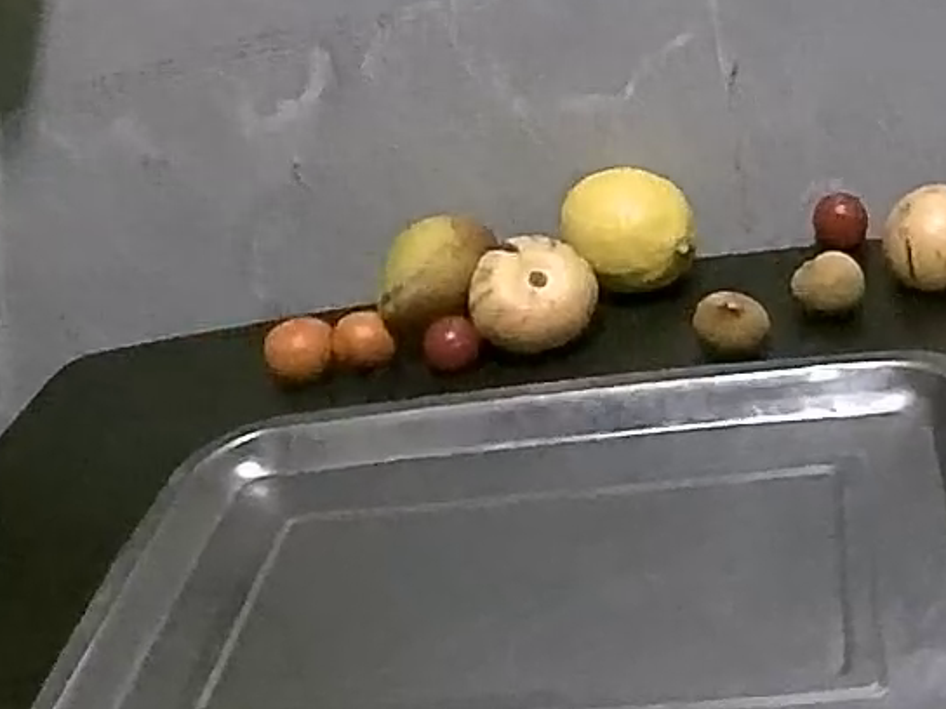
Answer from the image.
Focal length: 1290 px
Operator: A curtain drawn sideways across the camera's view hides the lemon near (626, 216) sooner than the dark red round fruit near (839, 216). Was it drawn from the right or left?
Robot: left
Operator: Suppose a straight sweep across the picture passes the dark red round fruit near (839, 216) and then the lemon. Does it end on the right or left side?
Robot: left
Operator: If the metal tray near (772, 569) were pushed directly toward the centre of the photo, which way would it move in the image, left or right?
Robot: left
